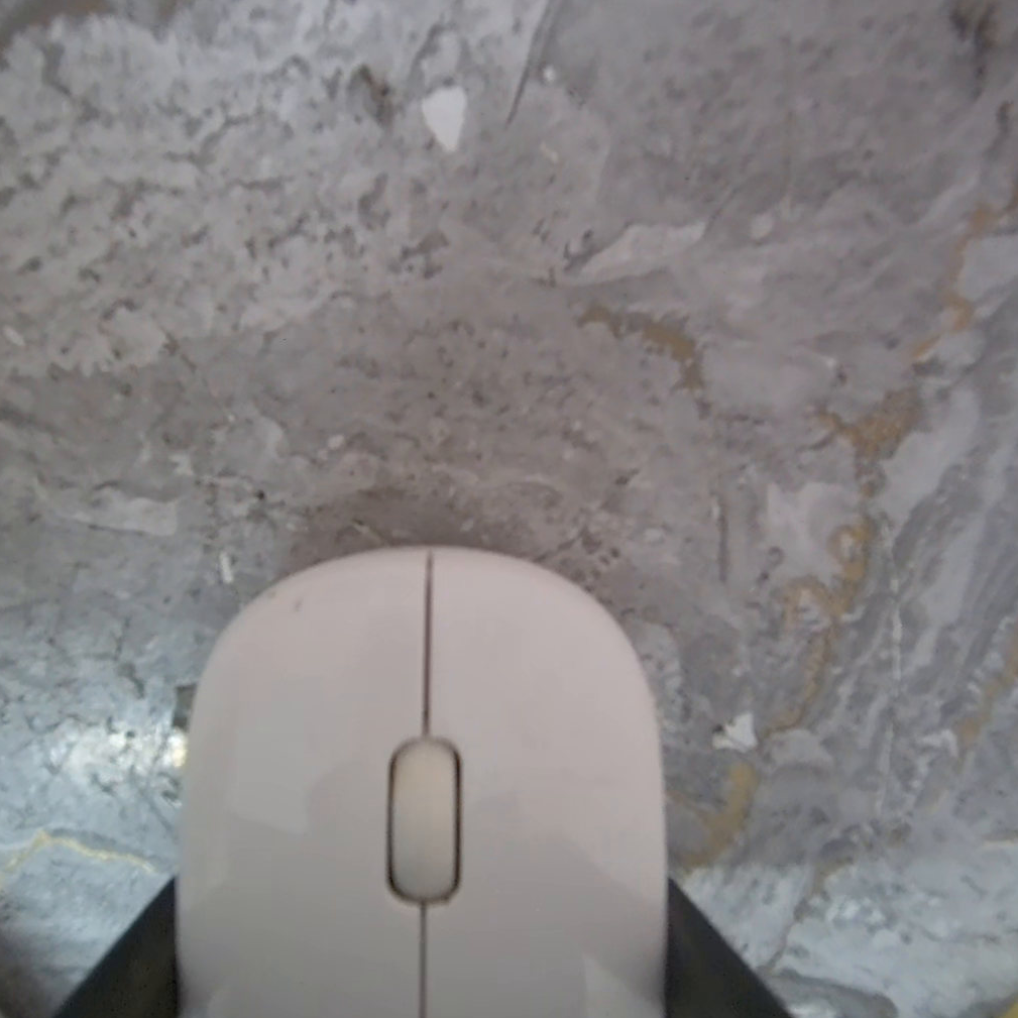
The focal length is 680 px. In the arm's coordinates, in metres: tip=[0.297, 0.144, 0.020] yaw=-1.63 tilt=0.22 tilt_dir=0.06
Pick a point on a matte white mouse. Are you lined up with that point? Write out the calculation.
Matte white mouse: pixel (421, 895)
Spot straight below the gripper: (432, 910)
Error right in the image ≈ -0.001 m
Error up in the image ≈ 0.019 m
Image right, in the arm's axes = (cos(yaw), sin(yaw)) = (cos(-1.63), sin(-1.63)) = (-0.059, -0.998)
Image up, in the arm's axes = (-sin(yaw), cos(yaw)) = (0.998, -0.059)
Move = error right × image right + error up × image up = -0.001 × (-0.059, -0.998) + 0.019 × (0.998, -0.059) = (0.019, 0.000) m
Target = tip + move = (0.297, 0.144) + (0.019, 0.000) = (0.316, 0.144) m
Distance to move = √(0.019² + 0.000²) = 0.019 m
Lined up (within 0.02 m)? 0.019 < 0.02, so yes
